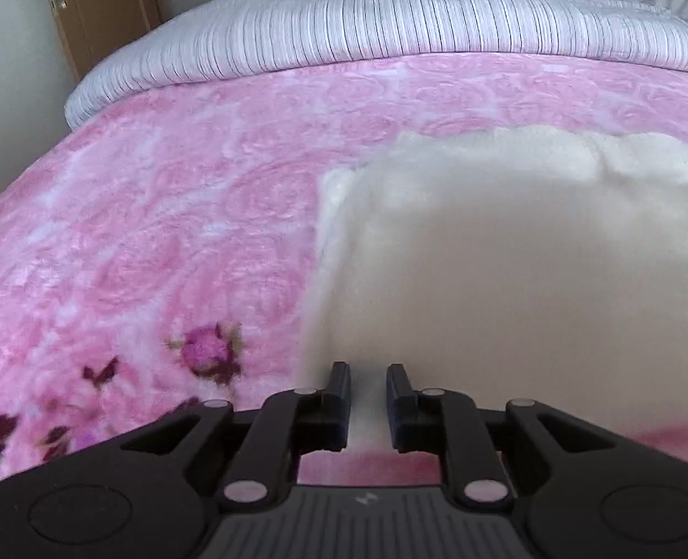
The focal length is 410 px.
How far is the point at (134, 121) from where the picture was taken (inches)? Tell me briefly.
About 24 inches from the camera.
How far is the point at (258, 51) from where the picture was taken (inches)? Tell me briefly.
About 26 inches from the camera.
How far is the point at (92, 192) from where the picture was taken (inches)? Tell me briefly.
About 17 inches from the camera.
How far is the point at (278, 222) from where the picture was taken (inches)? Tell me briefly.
About 12 inches from the camera.
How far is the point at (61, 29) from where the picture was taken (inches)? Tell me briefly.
About 45 inches from the camera.
